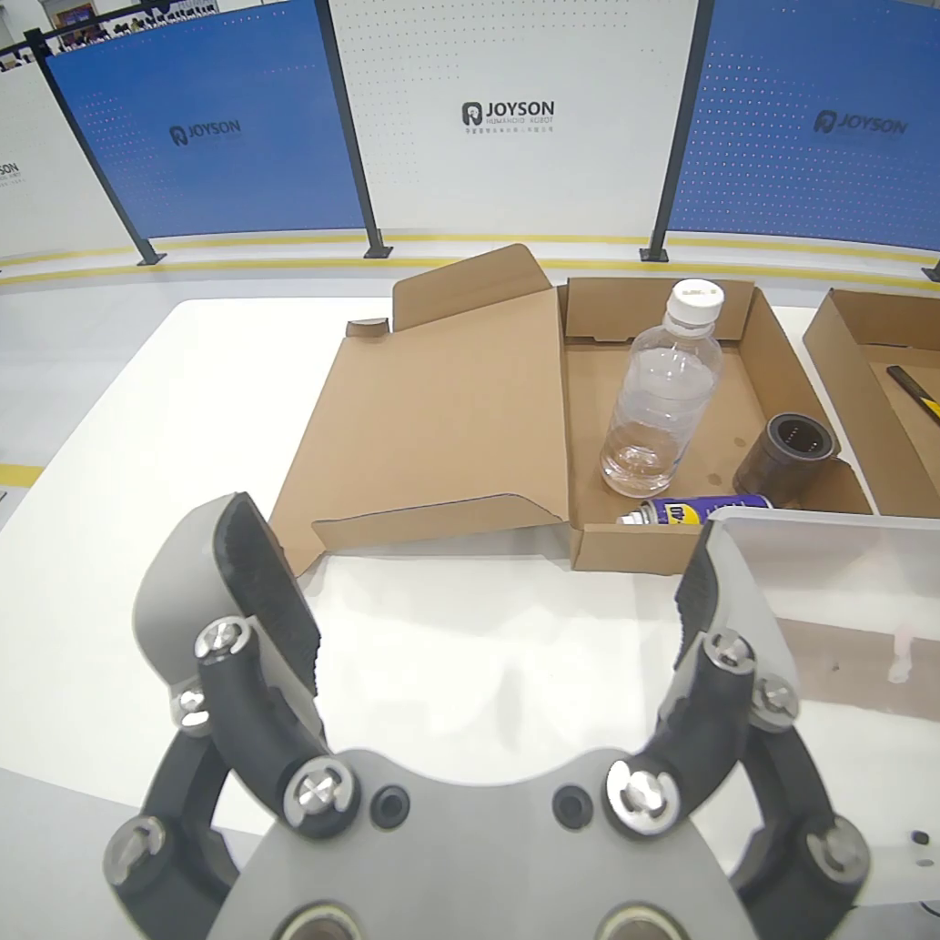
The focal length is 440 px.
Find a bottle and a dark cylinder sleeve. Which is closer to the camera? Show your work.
Bottle: at (669, 385), depth ~ 28.7 cm
Dark cylinder sleeve: at (794, 445), depth ~ 34.8 cm
Compare the depths: 28.7 < 34.8
Answer: bottle
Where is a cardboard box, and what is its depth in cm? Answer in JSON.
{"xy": [450, 421], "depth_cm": 40.8}
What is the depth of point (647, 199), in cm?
201.6
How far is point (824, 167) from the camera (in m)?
1.772
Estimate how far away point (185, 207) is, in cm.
231.8
